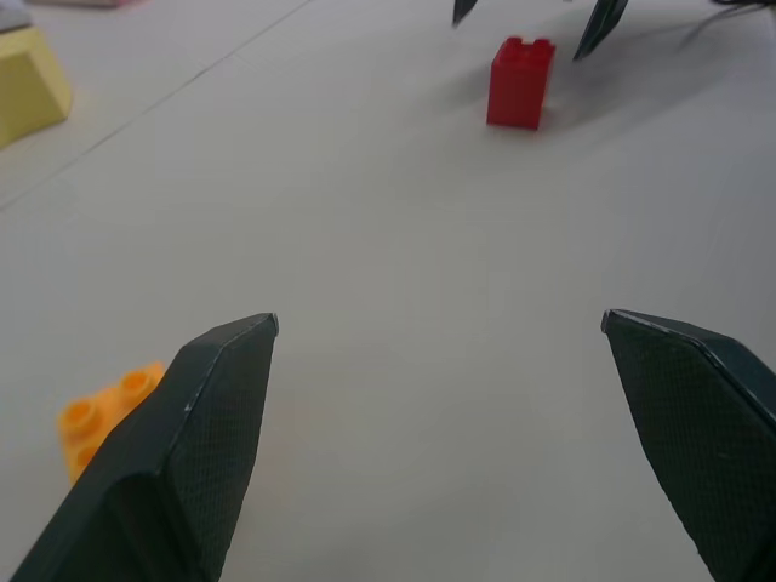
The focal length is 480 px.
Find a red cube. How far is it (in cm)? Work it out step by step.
Pixel: (521, 66)
Edges: (515, 126), (524, 44)
Span in the image = √((524 - 515)² + (126 - 44)²) = 82 px
Real span ≈ 4.7 cm
Distance from the camera = focal length · real span / span in the image = 480 · 4.7 / 82 = 27.5 cm
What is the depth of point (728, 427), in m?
0.07
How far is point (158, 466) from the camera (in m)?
0.05
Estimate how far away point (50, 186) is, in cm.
28.3
